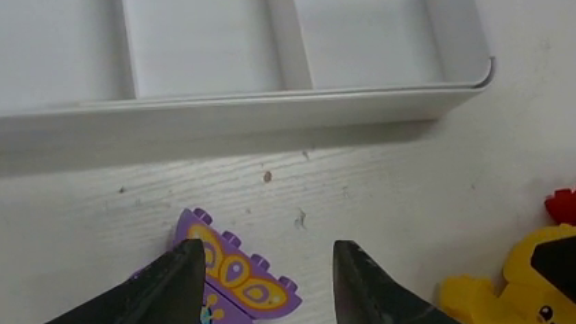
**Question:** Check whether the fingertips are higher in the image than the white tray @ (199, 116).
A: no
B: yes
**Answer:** A

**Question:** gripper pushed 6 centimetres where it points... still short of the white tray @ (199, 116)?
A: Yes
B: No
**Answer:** A

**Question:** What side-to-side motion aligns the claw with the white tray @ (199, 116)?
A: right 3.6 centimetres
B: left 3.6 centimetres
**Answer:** B

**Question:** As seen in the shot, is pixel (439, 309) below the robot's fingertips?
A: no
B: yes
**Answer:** B

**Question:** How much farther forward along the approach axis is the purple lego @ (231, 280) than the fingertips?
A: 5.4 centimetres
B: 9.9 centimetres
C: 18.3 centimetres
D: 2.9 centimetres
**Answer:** D

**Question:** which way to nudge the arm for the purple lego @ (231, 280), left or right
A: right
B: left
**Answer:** B

